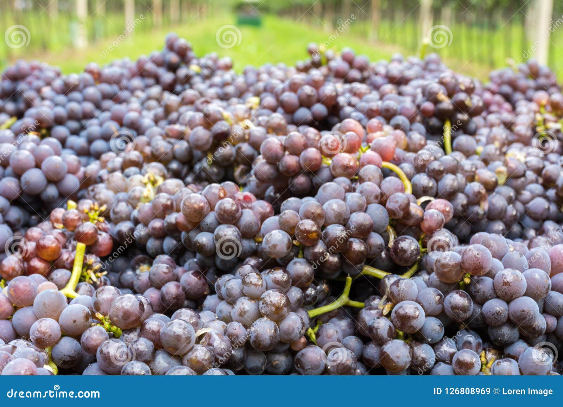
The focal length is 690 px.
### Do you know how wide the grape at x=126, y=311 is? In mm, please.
15 mm

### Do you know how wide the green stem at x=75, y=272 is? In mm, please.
4 mm

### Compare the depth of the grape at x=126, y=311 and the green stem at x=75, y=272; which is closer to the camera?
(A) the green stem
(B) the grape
B

